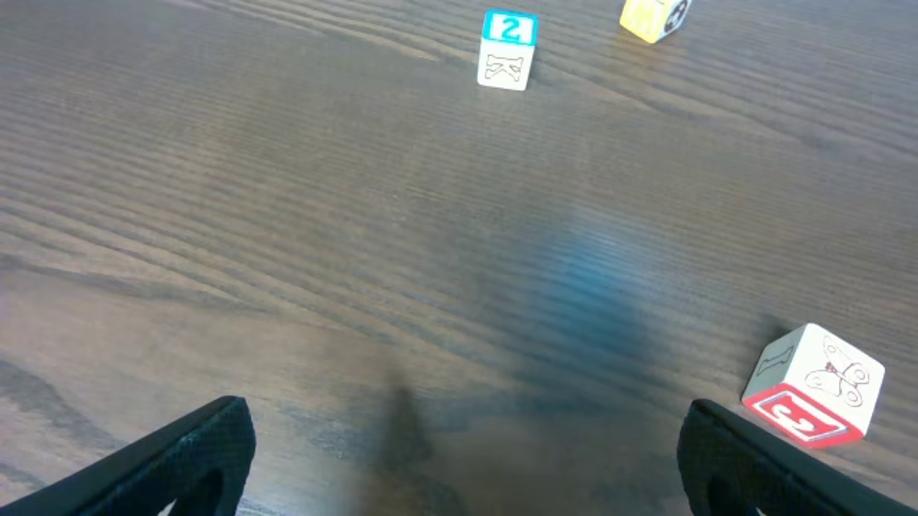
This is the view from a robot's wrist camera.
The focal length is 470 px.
- After giving the photo a quarter turn to the right, is the gripper below or above the cube located at 646,23?
= above
- If you ran a tape measure from the lens to each object, which of the block located at 811,393 or the cube located at 646,23 would give the larger reading?
= the cube
- With y measured upward from the image's bottom edge, is the y of the block located at 811,393 less than the y of the cube located at 646,23?
= yes
